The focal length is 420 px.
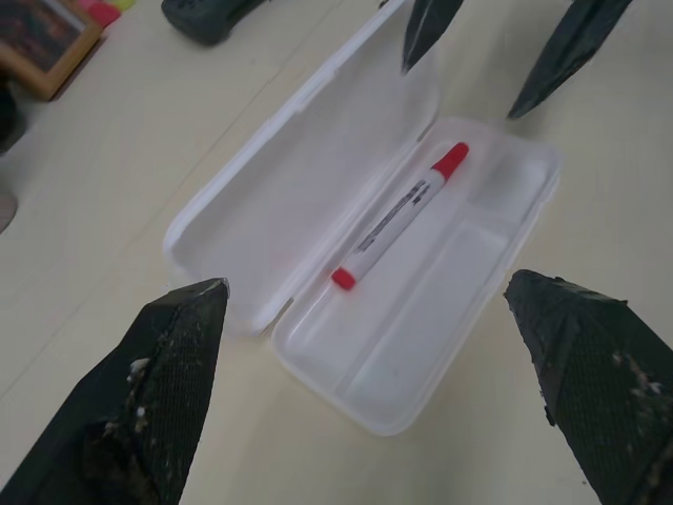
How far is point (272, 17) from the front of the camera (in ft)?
1.380

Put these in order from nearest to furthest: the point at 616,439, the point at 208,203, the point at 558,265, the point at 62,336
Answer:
the point at 616,439 → the point at 208,203 → the point at 558,265 → the point at 62,336

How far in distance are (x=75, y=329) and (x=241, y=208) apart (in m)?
0.172

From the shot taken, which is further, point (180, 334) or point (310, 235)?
point (310, 235)

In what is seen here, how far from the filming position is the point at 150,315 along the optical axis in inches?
2.91

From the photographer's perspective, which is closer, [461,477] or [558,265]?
[461,477]

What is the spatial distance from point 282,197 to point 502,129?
0.166 meters

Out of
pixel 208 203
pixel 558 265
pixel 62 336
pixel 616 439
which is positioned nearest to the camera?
pixel 616 439

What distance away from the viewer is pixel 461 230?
24.4cm

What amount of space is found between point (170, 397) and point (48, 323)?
27.0cm

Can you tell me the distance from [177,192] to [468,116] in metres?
0.221

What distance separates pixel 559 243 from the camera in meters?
0.227

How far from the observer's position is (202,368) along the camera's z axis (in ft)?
0.269

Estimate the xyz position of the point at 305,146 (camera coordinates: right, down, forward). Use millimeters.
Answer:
(-15, -53, 201)

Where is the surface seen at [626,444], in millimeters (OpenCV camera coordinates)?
(45, 29, 63)

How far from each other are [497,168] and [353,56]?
0.396 ft

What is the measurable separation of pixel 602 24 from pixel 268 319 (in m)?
0.195

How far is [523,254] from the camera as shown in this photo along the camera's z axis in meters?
0.230

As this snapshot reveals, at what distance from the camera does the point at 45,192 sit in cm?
35.4

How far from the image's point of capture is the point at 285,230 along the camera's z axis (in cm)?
21.6

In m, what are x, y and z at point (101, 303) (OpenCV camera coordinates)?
(-0.158, 0.032, 0.278)

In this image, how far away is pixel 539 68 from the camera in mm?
152
